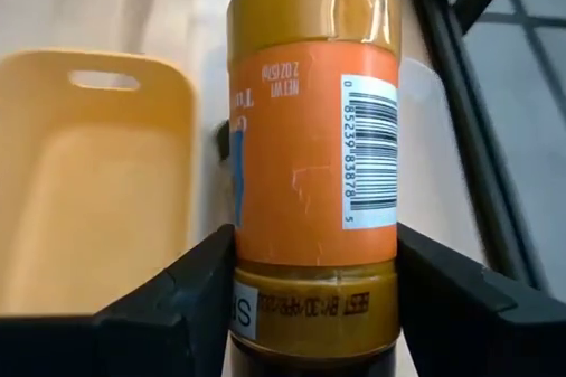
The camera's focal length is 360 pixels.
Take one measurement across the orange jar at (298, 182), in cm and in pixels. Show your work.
Actual size ~ 3.9 cm
Opposite edges: (234, 182), (397, 182)
Size in the image = 397 - 234 = 163 px
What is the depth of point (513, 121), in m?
1.437
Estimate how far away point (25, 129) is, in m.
0.192
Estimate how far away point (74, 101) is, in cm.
20.5
